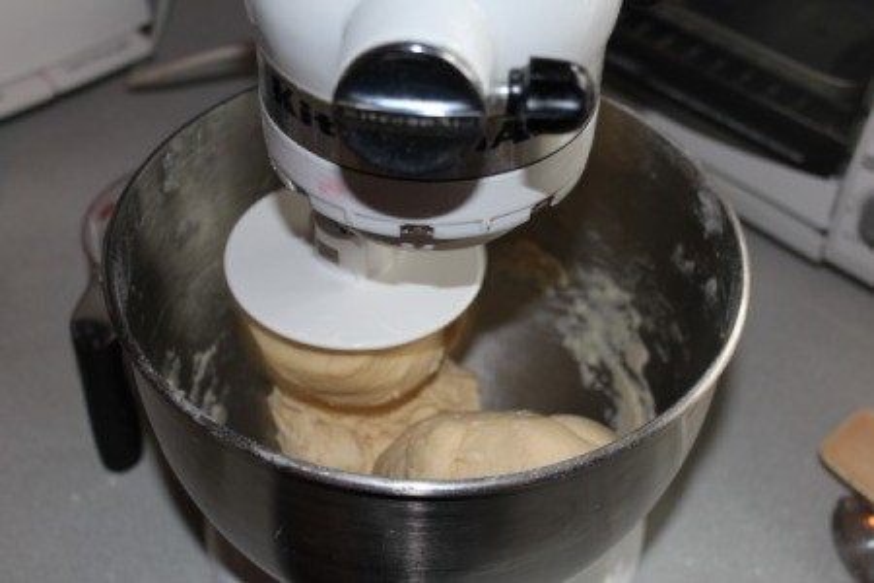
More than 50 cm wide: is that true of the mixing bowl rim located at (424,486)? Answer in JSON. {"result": false}
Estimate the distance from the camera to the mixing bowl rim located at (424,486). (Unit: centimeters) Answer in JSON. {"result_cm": 55.8}
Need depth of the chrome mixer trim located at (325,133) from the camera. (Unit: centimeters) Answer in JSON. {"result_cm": 54.4}
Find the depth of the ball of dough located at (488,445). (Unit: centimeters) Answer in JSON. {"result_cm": 68.0}
